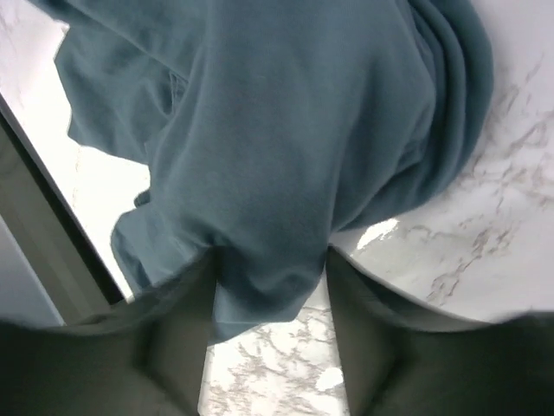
camera to the cloth at 277,130 distance pls About 11.1 cm from the camera.
Roughly how far is the cloth at 277,130 from the spot at 253,300 in the actual scene? Best guess: 7.2 cm.
So how far away from us is the spot at 422,28 in this picture? Depth: 13.1 cm.
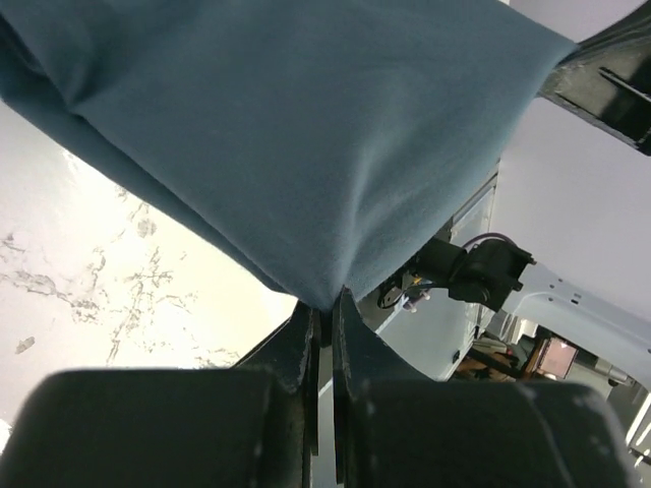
camera to the spot at 579,293 distance pls About 48.4 cm from the camera.
Roughly how far is the spot at 514,263 from the spot at 21,202 in the actual scene? Best guess: 50.2 cm.
So how far away from us is the spot at 599,40 in this picture? Depth: 21.1 cm.
